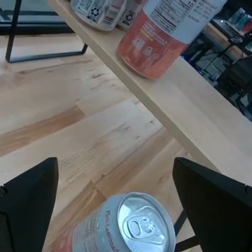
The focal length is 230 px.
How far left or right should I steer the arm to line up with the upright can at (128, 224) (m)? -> right 0.014 meters
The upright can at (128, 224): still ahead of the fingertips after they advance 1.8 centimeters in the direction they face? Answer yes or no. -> yes
